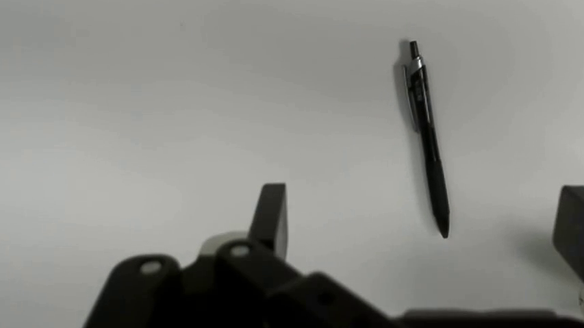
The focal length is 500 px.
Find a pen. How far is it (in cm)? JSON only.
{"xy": [426, 128], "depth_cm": 33.7}
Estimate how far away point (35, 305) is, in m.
0.45
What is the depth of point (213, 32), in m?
0.35
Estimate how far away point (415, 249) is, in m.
0.37
